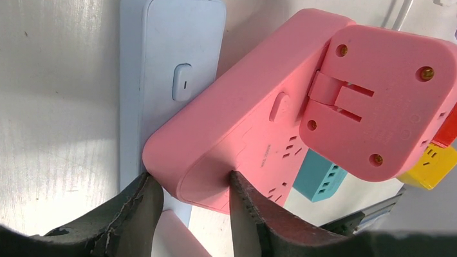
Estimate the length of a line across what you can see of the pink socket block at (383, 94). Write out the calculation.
Actual size ≈ 6.6 cm
Opposite edges: (350, 172), (410, 34)
Size in the image = √((410 - 350)² + (172 - 34)²) = 150 px
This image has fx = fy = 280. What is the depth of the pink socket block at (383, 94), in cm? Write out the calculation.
Depth = focal length × actual size / size in the image = 280 × 6.6 / 150 = 12.3 cm
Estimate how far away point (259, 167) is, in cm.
15.7
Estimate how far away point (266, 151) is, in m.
0.154
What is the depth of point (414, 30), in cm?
22.1
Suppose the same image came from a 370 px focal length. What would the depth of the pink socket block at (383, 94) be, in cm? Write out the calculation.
Depth = focal length × actual size / size in the image = 370 × 6.6 / 150 = 16.3 cm
